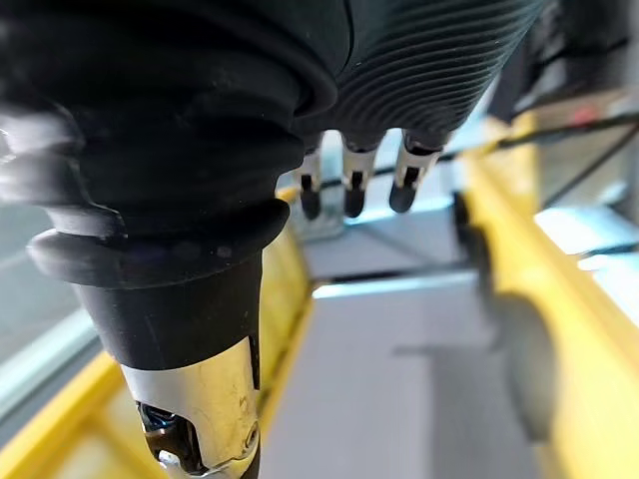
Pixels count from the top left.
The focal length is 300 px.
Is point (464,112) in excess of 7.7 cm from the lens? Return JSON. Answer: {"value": true}
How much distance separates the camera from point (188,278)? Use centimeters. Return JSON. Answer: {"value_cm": 5.7}
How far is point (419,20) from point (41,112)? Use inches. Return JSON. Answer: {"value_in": 2.7}
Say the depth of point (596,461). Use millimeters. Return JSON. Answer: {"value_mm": 186}
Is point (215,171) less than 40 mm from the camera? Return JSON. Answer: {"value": false}
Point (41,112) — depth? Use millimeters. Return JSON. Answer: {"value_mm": 41}
